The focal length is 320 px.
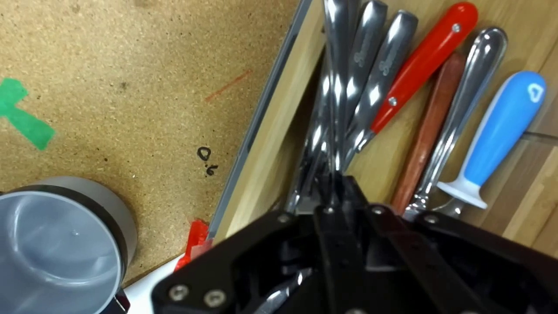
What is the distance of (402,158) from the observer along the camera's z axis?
7.67 inches

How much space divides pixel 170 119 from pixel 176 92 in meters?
0.03

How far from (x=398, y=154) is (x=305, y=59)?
91mm

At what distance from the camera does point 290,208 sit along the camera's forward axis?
171mm

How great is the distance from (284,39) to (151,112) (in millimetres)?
136

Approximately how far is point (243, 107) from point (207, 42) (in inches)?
2.55

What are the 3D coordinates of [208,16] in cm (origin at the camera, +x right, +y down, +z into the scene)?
(-6.1, -12.4, 28.0)

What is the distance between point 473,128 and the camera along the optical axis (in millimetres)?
195

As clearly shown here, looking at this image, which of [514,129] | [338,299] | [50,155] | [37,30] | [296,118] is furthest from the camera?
[50,155]

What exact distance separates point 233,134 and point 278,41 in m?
0.10

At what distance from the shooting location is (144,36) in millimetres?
276

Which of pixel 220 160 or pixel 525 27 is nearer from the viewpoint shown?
pixel 525 27

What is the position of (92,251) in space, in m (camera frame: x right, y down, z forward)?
(-0.179, 0.090, 0.308)

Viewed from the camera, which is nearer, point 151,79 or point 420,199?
point 420,199

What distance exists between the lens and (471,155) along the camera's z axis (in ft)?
0.62

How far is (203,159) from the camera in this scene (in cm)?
30.8

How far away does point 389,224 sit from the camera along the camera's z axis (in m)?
0.12

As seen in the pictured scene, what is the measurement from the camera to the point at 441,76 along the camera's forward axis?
179 mm

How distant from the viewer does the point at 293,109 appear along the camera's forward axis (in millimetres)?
142

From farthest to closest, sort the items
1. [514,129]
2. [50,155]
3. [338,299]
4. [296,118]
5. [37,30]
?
[50,155], [37,30], [514,129], [296,118], [338,299]

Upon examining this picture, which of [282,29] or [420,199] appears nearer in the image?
[420,199]

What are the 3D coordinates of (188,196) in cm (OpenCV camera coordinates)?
(-8.8, 3.7, 31.3)

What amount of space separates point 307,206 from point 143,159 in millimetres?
196
